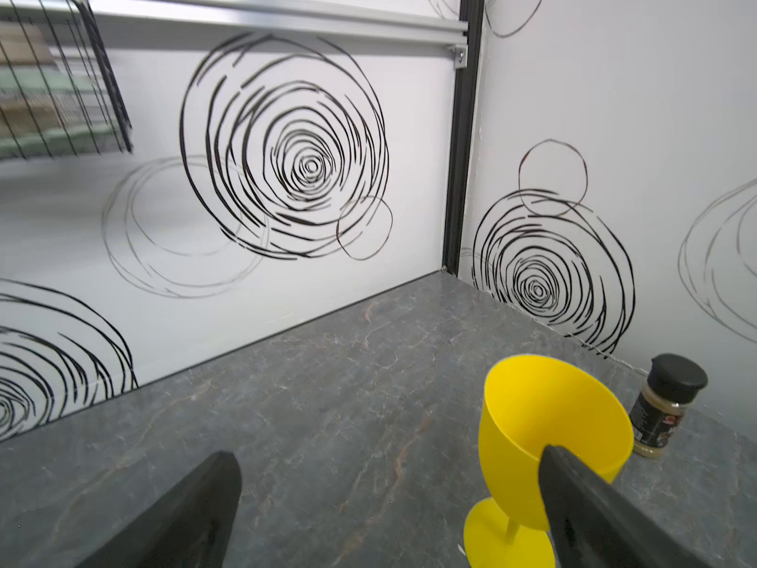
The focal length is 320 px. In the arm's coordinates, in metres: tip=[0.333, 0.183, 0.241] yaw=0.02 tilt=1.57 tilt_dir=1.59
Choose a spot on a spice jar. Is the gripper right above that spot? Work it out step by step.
Spice jar: pixel (662, 408)
Spot straight below the gripper: below the picture
Offset right in the picture ~ 0.256 m
Offset up in the picture ~ 0.169 m
Picture right, in the arm's axes = (cos(yaw), sin(yaw)) = (cos(0.02), sin(0.02)) = (1.000, 0.020)
Picture up, in the arm's axes = (-sin(yaw), cos(yaw)) = (-0.020, 1.000)
Move = offset right * picture right + offset up * picture up = 0.256 * (1.000, 0.020) + 0.169 * (-0.020, 1.000) = (0.253, 0.174) m
New position = tip + move = (0.333, 0.183) + (0.253, 0.174) = (0.586, 0.357) m
Distance to move = sqrt(0.253**2 + 0.174**2) = 0.307 m
Lined up (within 0.02 m)? 0.307 >= 0.02, so no
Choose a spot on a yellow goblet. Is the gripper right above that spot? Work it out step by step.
Yellow goblet: pixel (534, 408)
Spot straight below the gripper: below the picture
Offset right in the picture ~ 0.099 m
Offset up in the picture ~ 0.112 m
Picture right, in the arm's axes = (cos(yaw), sin(yaw)) = (cos(0.02), sin(0.02)) = (1.000, 0.020)
Picture up, in the arm's axes = (-sin(yaw), cos(yaw)) = (-0.020, 1.000)
Move = offset right * picture right + offset up * picture up = 0.099 * (1.000, 0.020) + 0.112 * (-0.020, 1.000) = (0.097, 0.114) m
New position = tip + move = (0.333, 0.183) + (0.097, 0.114) = (0.430, 0.297) m
Distance to move = sqrt(0.097**2 + 0.114**2) = 0.150 m
Lined up (within 0.02 m)? 0.150 >= 0.02, so no
